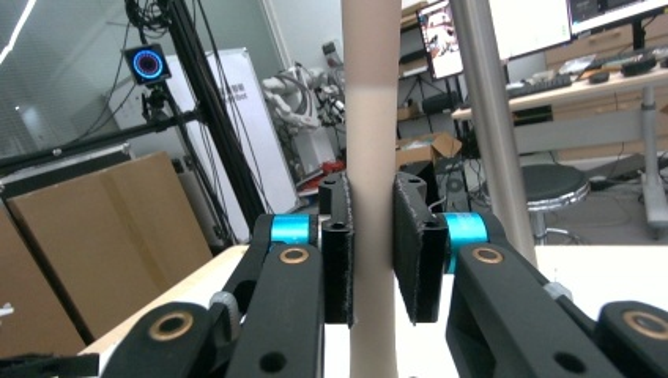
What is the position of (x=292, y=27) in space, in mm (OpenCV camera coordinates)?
(-437, -1664, 3540)

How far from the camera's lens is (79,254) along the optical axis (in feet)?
5.55

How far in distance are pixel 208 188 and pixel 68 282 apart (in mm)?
893

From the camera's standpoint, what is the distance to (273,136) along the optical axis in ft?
8.85

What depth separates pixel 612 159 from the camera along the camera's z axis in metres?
2.01

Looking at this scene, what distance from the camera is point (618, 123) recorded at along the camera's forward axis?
153.1 centimetres

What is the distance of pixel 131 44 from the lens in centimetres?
136.0

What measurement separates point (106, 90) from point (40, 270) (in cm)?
158.6

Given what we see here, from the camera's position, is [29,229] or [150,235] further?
[150,235]

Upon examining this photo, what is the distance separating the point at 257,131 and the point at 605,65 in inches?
80.56

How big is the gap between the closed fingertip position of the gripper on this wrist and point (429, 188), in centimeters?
183.0

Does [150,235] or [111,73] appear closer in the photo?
[150,235]

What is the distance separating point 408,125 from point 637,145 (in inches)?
67.84

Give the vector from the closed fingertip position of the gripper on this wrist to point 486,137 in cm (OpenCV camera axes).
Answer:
(7.2, -3.3, 7.0)

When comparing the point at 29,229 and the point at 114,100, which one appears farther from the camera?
the point at 114,100

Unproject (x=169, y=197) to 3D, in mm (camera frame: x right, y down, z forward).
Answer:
(-987, 58, 2044)

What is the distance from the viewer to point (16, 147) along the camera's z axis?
2.24 metres

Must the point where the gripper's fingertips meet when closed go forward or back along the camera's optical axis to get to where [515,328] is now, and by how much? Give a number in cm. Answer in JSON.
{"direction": "back", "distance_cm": 6.2}

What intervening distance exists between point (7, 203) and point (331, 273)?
2.14 m

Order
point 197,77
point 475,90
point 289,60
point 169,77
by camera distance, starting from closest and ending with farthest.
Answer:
1. point 475,90
2. point 169,77
3. point 197,77
4. point 289,60

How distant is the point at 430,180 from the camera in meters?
1.88

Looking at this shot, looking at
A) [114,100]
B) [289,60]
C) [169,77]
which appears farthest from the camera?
[289,60]

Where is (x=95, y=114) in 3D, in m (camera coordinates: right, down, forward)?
(-1.811, -0.560, 2.576)

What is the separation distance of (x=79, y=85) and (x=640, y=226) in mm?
3464

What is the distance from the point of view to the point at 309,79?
10.621ft

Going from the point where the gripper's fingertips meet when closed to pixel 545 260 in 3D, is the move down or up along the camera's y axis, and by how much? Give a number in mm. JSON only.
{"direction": "down", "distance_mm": 82}

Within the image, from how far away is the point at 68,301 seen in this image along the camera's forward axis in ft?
5.49
